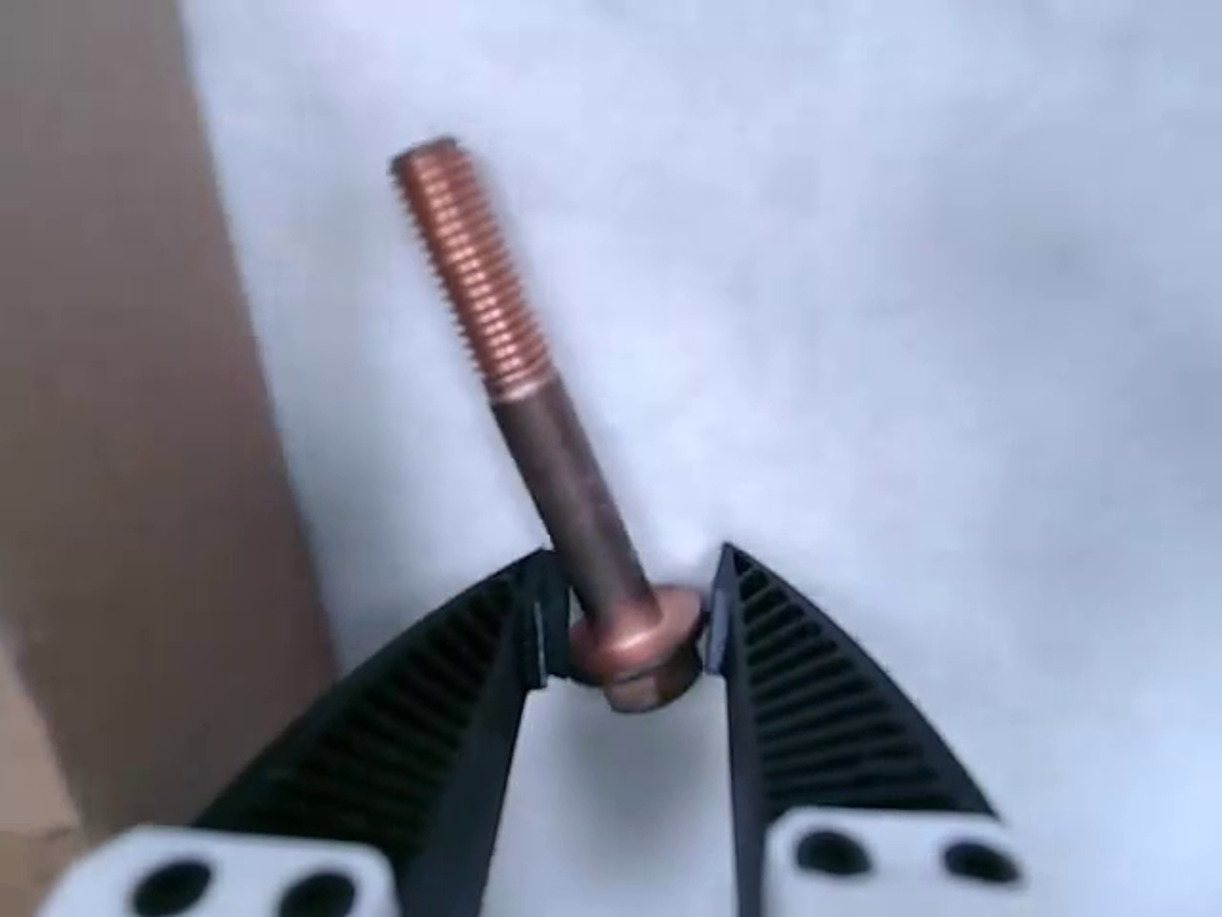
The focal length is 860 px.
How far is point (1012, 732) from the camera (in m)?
0.146
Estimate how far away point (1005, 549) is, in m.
0.132
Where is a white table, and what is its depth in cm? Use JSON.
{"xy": [917, 289], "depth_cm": 11.7}
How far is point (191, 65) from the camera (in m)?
0.110
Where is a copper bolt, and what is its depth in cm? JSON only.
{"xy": [543, 430], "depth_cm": 12.0}
